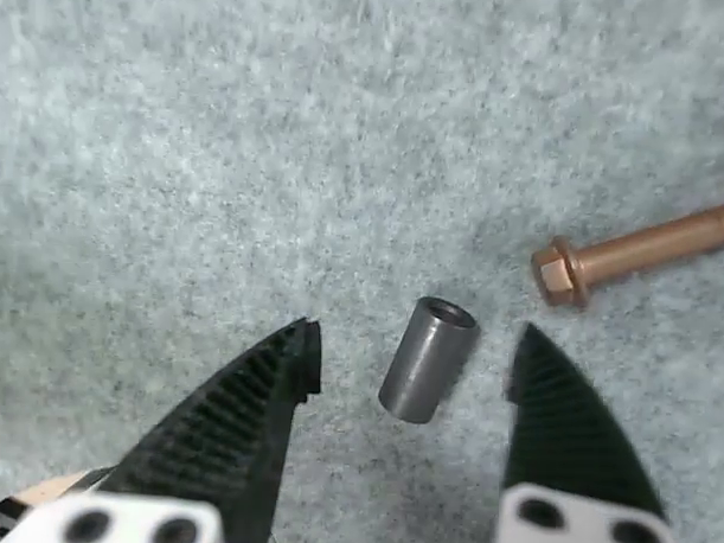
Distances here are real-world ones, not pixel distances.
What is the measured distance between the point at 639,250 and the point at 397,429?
0.298 ft

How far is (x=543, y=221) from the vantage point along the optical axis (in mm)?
147

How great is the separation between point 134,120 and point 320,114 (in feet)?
0.190

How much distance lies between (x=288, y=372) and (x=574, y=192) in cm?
8.9

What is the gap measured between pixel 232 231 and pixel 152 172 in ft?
0.100

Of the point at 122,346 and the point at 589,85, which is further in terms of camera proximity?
the point at 122,346

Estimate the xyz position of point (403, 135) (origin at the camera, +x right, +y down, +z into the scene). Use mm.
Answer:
(11, -37, 148)

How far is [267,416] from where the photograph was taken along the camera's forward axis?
0.101 m

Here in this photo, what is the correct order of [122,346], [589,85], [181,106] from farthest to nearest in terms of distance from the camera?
1. [122,346]
2. [181,106]
3. [589,85]

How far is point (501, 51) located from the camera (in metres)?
0.136

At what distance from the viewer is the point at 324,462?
185mm

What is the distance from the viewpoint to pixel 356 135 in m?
0.150

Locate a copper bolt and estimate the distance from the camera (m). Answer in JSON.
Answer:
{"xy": [632, 251], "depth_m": 0.138}

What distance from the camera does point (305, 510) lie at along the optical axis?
192 mm

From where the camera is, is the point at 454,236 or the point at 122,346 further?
the point at 122,346

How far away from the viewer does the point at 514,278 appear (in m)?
0.154

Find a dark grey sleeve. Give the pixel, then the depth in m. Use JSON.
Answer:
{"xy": [428, 358], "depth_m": 0.152}

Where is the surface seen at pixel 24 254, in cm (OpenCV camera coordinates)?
(-11.5, -0.6, 18.3)

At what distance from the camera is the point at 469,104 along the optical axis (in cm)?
14.2
